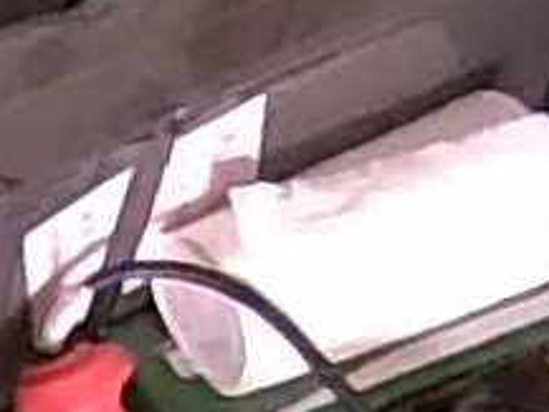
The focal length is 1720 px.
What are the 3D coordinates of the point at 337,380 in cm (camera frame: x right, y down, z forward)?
(2.3, 6.5, 65.1)

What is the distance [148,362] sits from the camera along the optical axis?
0.662 meters

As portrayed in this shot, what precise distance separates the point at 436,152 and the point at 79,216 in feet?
0.491

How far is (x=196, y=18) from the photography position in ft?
2.051

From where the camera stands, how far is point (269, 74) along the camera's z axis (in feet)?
2.032

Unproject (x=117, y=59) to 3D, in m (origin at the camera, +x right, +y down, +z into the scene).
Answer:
(-0.055, -0.052, 0.605)

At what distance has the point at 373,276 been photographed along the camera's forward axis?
2.156ft

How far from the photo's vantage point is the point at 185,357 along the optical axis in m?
0.661

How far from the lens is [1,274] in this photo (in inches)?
23.36

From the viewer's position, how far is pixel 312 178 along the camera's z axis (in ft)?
2.120

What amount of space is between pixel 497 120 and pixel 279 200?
107 mm

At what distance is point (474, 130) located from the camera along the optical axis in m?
0.682

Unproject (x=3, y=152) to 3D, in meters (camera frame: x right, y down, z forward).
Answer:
(-0.090, -0.018, 0.568)

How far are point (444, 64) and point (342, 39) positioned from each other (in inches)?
2.46

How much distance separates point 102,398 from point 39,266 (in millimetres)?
51

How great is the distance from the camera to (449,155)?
671 mm
